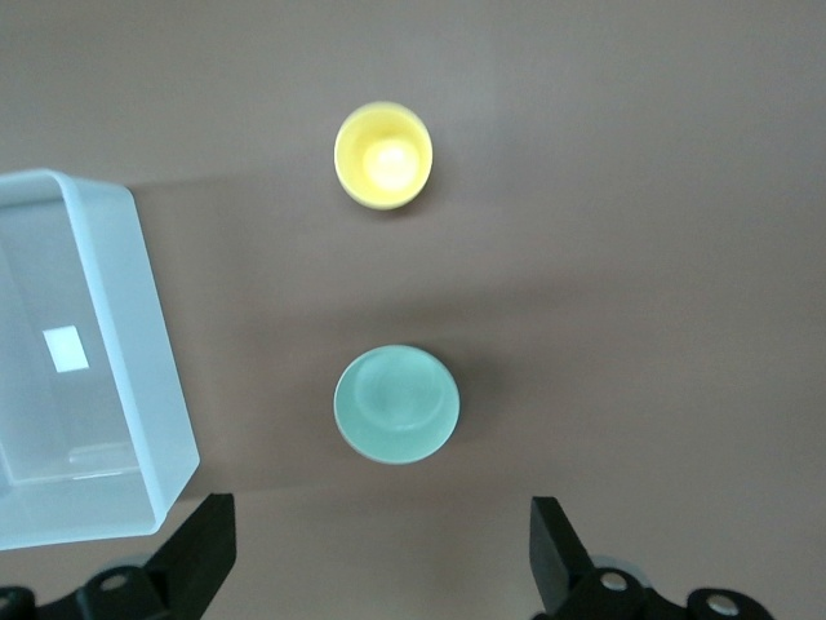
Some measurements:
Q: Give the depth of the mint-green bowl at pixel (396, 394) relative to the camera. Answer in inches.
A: 20.5 in.
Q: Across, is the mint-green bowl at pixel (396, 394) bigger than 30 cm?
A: No.
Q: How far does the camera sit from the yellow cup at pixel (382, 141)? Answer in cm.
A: 45.6 cm.
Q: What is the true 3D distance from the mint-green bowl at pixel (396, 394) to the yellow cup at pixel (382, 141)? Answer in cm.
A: 25.0 cm.
